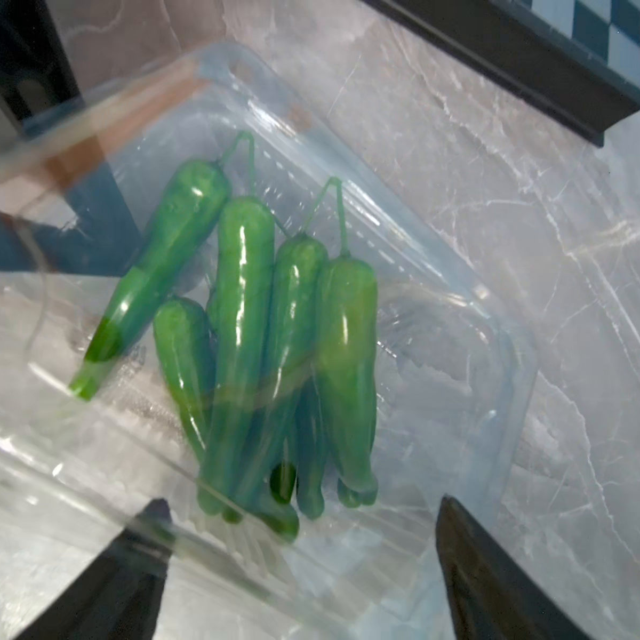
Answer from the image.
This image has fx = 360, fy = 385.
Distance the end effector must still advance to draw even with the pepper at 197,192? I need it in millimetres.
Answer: 76 mm.
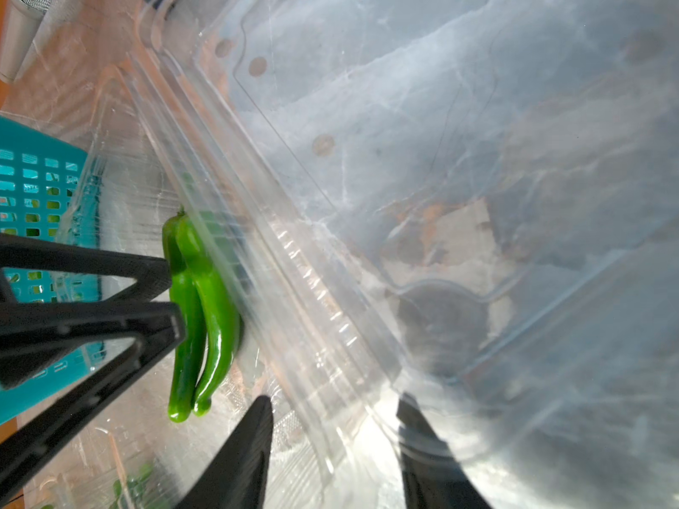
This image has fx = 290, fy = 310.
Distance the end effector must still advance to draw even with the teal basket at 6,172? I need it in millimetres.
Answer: 150 mm.
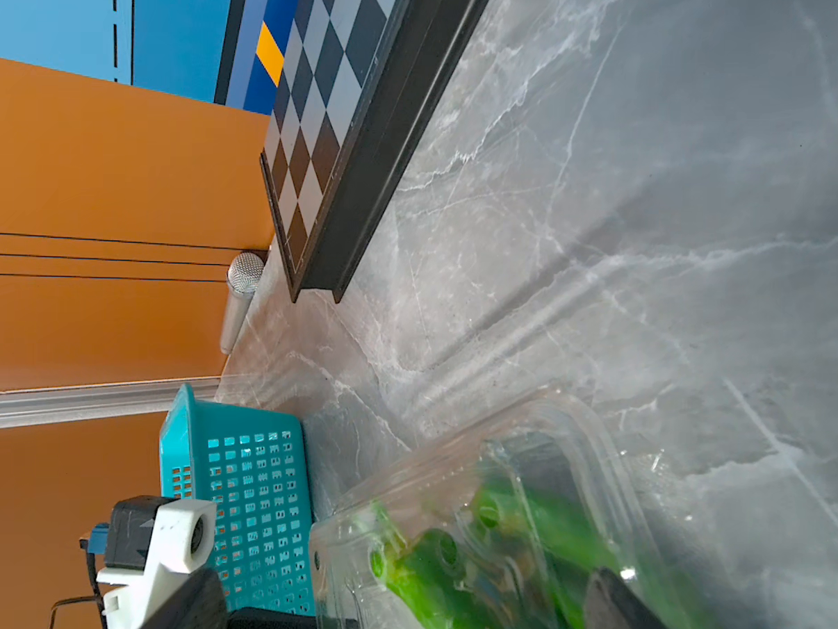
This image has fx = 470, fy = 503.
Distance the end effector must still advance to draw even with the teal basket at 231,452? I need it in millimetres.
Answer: 253 mm.
